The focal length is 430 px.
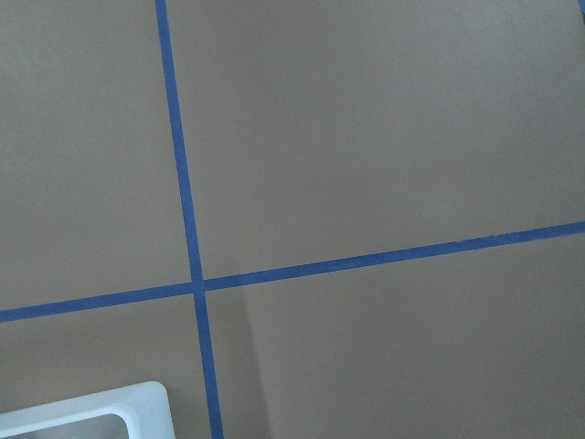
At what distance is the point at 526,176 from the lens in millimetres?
388

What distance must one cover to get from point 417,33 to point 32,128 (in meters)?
0.367

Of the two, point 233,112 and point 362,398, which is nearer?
point 362,398

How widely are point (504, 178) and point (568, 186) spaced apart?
5.9 centimetres

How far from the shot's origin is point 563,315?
375 millimetres

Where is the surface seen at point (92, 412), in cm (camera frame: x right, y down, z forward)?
(-12.5, 11.9, 26.6)

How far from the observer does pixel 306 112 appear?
1.284 feet

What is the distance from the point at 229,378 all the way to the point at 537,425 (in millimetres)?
268

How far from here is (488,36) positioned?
40.2 centimetres

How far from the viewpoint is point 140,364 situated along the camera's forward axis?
36.5 centimetres

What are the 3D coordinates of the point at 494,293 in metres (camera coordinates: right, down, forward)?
(0.179, 0.063, 0.376)

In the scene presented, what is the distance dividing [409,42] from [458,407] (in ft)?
1.089

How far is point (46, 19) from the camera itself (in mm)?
398

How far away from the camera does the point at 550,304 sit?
37.6 cm

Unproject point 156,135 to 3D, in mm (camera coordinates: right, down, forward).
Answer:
(-124, -78, 387)

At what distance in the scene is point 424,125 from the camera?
0.392 meters

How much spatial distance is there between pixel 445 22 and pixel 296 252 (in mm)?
260

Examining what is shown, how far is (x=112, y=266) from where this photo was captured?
0.374 meters

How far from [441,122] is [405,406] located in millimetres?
255
